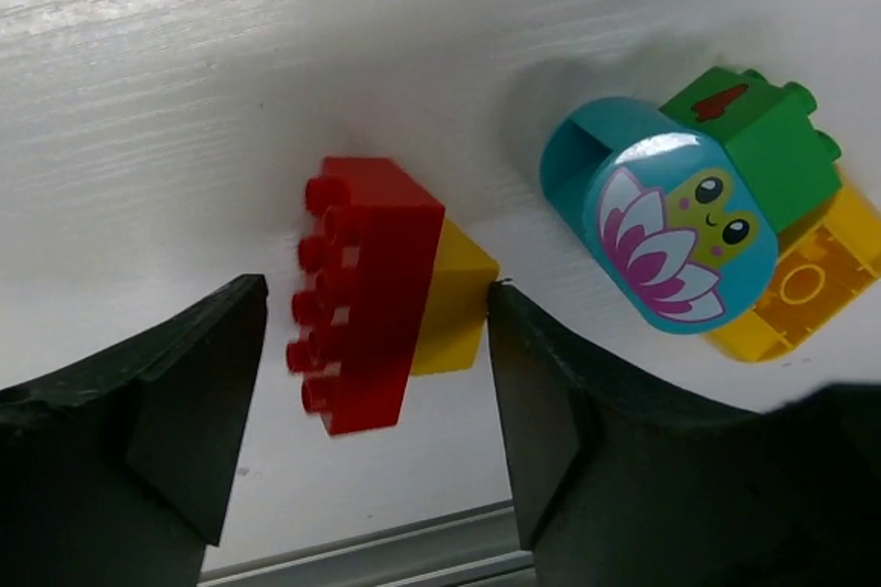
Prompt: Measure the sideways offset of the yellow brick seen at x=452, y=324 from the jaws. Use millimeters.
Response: 20 mm to the right

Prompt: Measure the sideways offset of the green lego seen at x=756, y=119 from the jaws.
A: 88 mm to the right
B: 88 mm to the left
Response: A: 88 mm to the right

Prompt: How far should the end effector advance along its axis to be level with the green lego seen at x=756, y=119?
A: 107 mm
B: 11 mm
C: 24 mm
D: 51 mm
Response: C: 24 mm

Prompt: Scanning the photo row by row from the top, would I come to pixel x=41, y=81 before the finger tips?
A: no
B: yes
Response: B: yes

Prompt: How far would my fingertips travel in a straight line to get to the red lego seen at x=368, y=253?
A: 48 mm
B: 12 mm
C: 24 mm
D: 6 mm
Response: C: 24 mm

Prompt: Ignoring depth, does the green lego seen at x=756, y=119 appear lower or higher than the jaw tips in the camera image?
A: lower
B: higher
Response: B: higher

